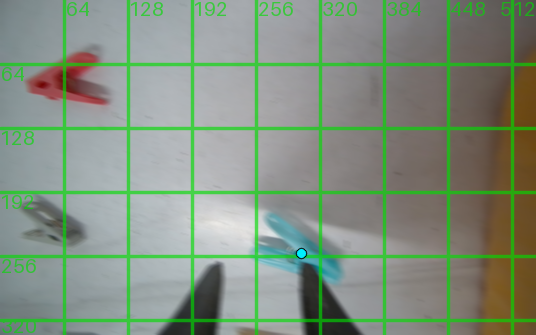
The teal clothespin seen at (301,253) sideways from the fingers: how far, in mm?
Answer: right: 24
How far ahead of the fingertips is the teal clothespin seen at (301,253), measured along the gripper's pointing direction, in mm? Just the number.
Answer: 21
